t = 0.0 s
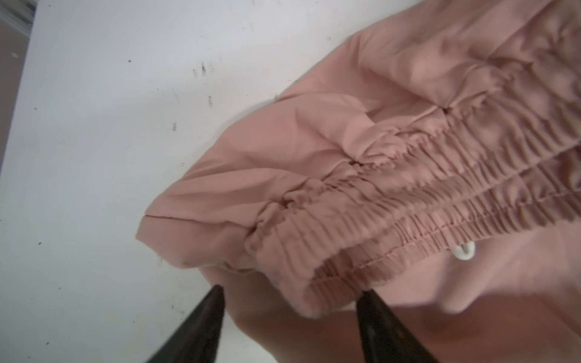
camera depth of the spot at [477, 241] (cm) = 11.9
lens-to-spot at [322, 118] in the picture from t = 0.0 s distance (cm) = 14.6
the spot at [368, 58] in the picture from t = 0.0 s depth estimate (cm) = 15.8
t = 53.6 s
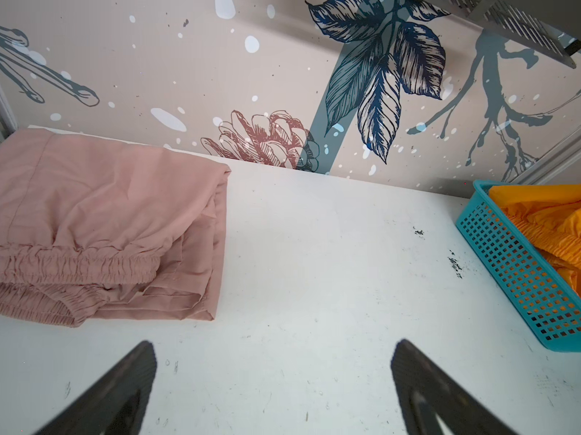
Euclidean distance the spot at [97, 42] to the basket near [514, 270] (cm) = 82.7
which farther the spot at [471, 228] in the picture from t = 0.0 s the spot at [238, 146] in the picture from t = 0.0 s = spot at [238, 146] in the picture from t = 0.0 s
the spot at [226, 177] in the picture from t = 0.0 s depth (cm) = 14.5
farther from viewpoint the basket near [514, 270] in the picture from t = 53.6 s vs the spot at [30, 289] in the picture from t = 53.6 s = basket near [514, 270] in the picture from t = 53.6 s
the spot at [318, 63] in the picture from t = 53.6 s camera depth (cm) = 43.1
